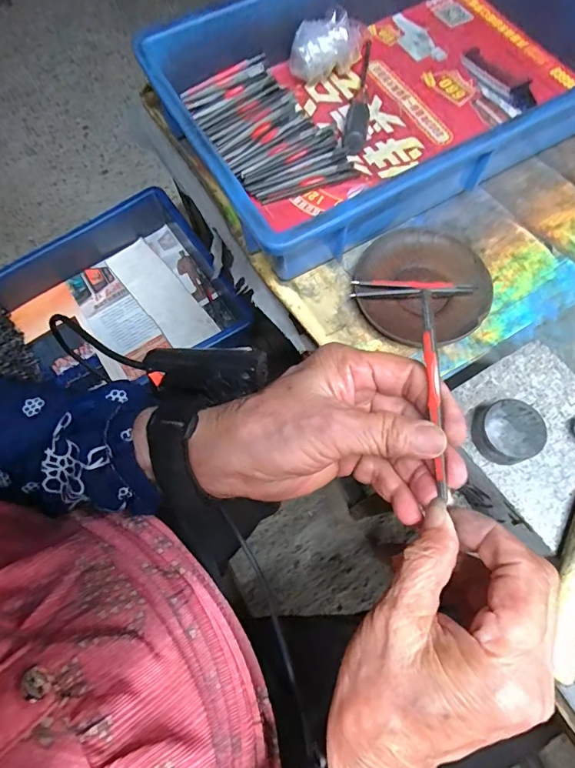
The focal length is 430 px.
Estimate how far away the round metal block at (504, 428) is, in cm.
27.2
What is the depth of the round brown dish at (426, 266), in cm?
38.1
